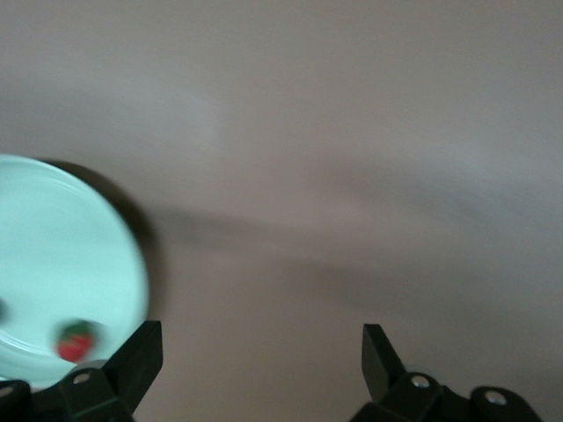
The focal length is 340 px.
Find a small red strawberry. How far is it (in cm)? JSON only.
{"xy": [75, 342], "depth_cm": 28.9}
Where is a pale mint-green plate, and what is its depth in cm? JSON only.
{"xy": [71, 259], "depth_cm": 29.3}
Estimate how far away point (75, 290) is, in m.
0.298
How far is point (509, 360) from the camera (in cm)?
30.5
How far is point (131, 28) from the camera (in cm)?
26.1
